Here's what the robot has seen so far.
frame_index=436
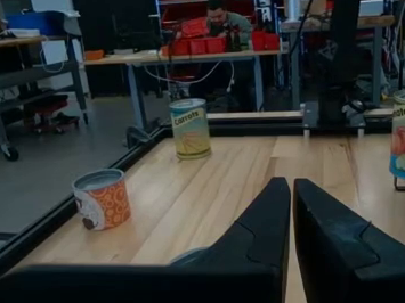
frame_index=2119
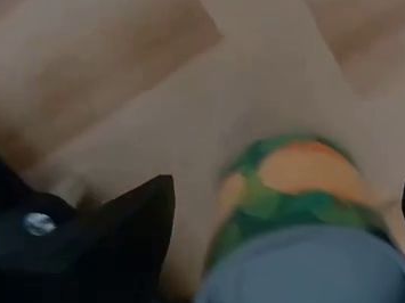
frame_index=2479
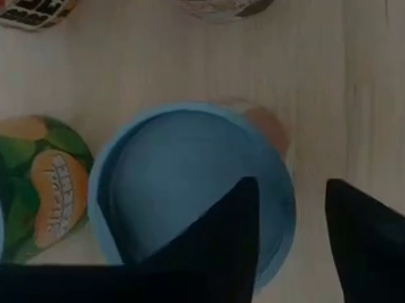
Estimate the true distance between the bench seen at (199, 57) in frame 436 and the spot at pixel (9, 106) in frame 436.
2.20 metres.
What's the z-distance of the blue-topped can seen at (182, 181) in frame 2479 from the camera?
0.13 metres.
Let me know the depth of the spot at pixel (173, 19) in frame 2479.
0.16 metres.
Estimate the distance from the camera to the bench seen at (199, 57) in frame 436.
2.92 metres.
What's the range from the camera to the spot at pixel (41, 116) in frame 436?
4.60 metres.
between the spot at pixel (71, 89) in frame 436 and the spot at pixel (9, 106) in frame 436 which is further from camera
The spot at pixel (71, 89) in frame 436.
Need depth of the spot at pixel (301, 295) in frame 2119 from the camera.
0.10 metres.
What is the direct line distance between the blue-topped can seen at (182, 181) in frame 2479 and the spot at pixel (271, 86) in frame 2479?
0.06 metres.
